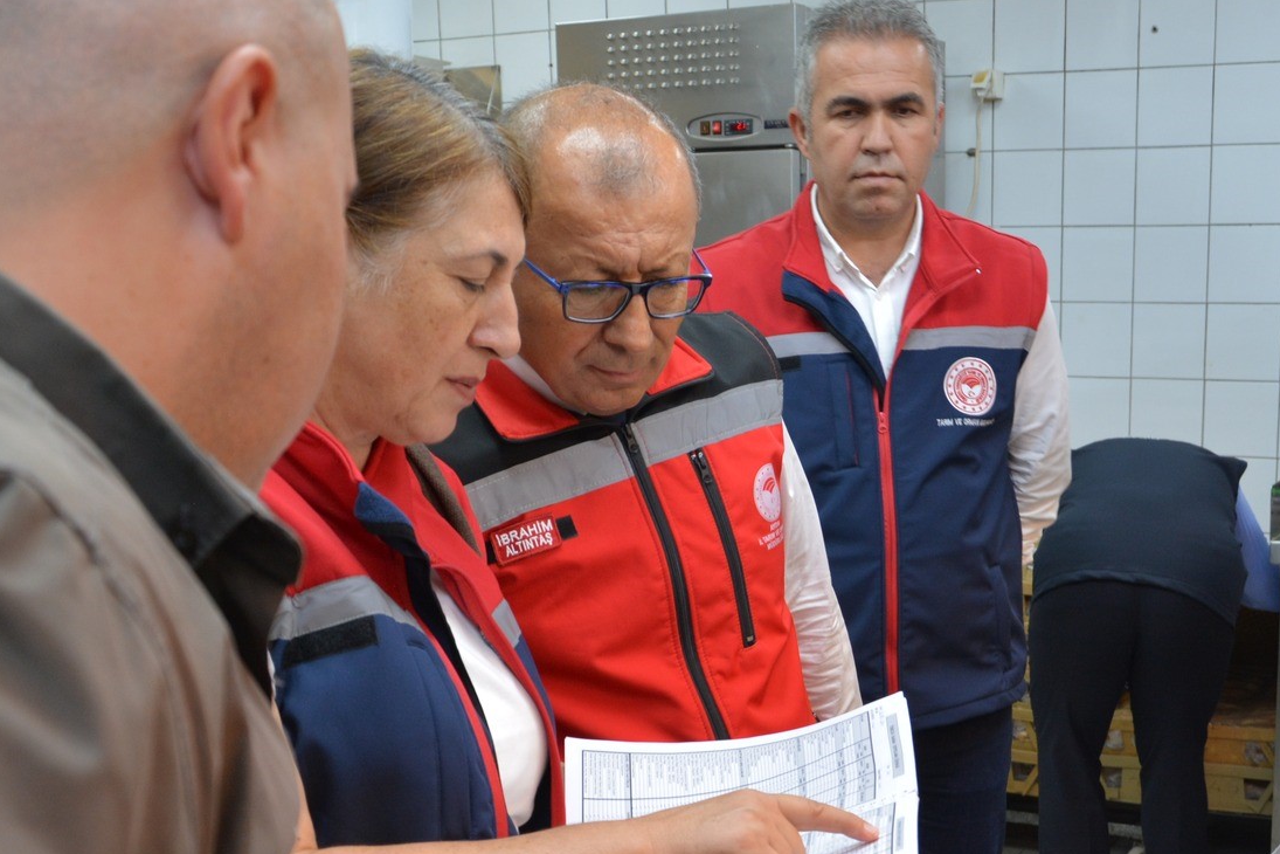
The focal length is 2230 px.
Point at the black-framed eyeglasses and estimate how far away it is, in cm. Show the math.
Pixel: (623, 296)
Opposite edges: (558, 298), (706, 291)
Apparent size = √((706 − 558)² + (298 − 291)²) = 148 px
Physical size ≈ 12.4 cm
Depth = focal length × physical size ÷ apparent size = 2230 × 12.4 ÷ 148 = 186.8 cm
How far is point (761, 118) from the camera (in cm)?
477.1
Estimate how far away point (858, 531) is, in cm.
267.7
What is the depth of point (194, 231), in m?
1.034
